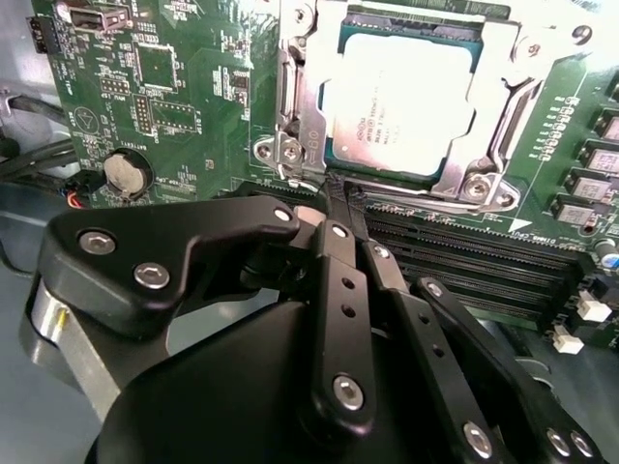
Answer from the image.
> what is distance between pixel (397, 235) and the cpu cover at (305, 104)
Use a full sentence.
In the real scene, pixel (397, 235) and the cpu cover at (305, 104) are separated by 6.5 centimetres, point to point.
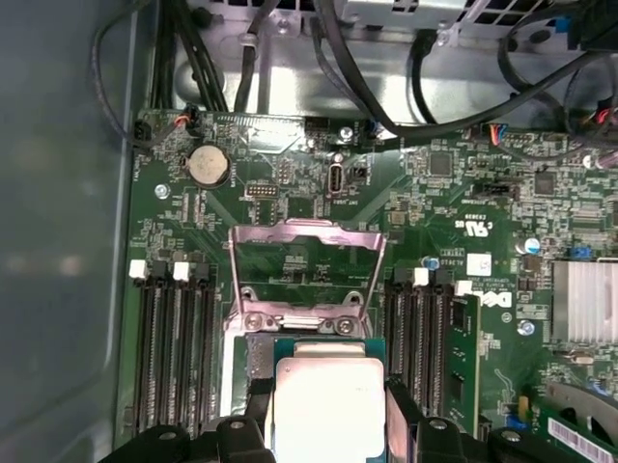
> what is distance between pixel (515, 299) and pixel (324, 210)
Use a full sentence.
In the real scene, pixel (515, 299) and pixel (324, 210) are separated by 11.3 centimetres, point to point.
